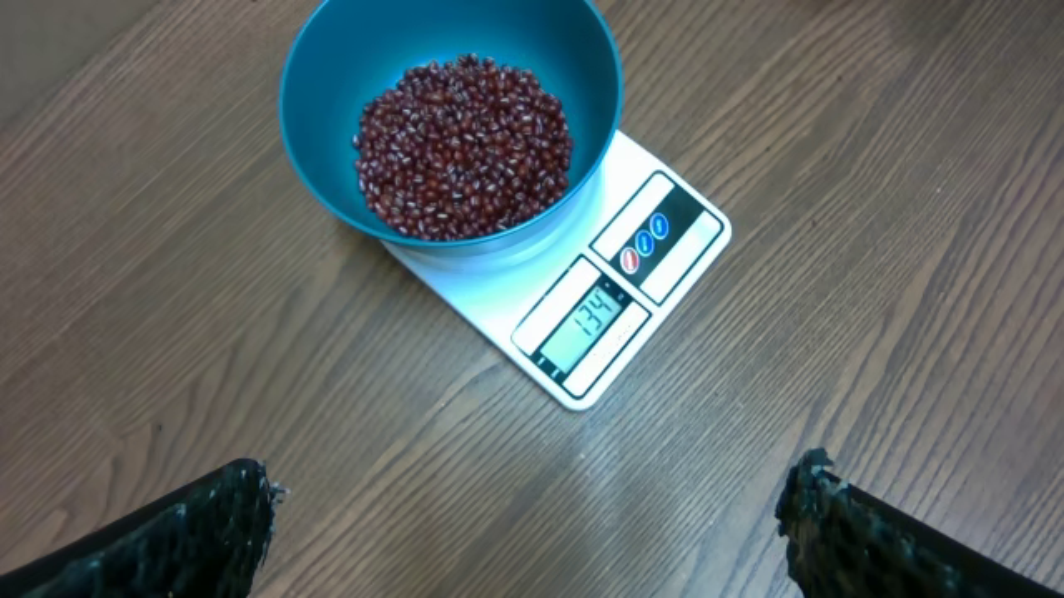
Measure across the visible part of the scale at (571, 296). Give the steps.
Actual size ≈ 15.0 cm
Opposite edges: (482, 331), (643, 150)
Size in the image = √((643 - 482)² + (331 - 150)²) = 242 px
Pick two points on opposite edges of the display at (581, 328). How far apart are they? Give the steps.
Actual size ≈ 5.1 cm
Opposite edges: (553, 362), (608, 296)
Size in the image = √((608 - 553)² + (362 - 296)²) = 86 px
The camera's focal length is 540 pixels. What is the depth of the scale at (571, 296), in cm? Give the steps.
Distance from the camera = focal length · actual size / size in the image = 540 · 15.0 / 242 = 33.5 cm
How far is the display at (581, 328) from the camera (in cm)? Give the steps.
Distance from the camera = focal length · actual size / size in the image = 540 · 5.1 / 86 = 32.0 cm
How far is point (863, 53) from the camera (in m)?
0.37
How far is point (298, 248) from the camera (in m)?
0.35
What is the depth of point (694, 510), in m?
0.30
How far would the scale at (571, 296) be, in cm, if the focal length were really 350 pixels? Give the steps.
Distance from the camera = focal length · actual size / size in the image = 350 · 15.0 / 242 = 21.7 cm
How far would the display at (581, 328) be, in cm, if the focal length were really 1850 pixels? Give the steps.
Distance from the camera = focal length · actual size / size in the image = 1850 · 5.1 / 86 = 109.7 cm
